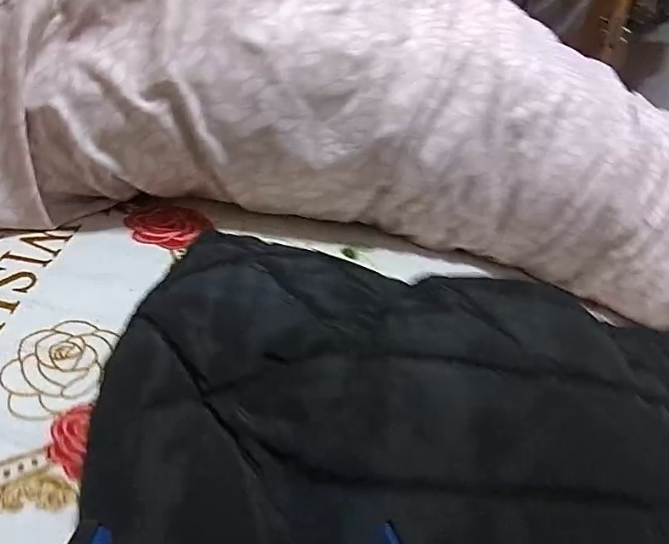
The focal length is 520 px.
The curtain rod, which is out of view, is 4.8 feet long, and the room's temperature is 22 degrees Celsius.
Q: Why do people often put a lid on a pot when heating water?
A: A lid keeps heat and steam in, so the water boils faster.
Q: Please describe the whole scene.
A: A black quilted garment lies on a white surface printed with red and gold roses and some lettering. Behind it, a bulky pale pink piece of bedding stretches across the view. Two blue tips, probably the gripper's, show at the bottom edge.
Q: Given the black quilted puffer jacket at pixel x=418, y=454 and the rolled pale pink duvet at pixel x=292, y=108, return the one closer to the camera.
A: the black quilted puffer jacket
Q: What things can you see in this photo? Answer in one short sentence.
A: There is a black quilted garment, a bulky pale pink piece of bedding, a white sheet printed with roses, and two blue tips at the bottom edge.
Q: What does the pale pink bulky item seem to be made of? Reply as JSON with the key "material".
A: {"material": "fabric"}
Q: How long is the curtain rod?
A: The curtain rod is 4.8 feet long.
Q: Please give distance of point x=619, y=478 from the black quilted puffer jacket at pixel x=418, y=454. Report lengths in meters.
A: 0.122 meters
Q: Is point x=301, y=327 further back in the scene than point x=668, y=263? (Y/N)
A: N
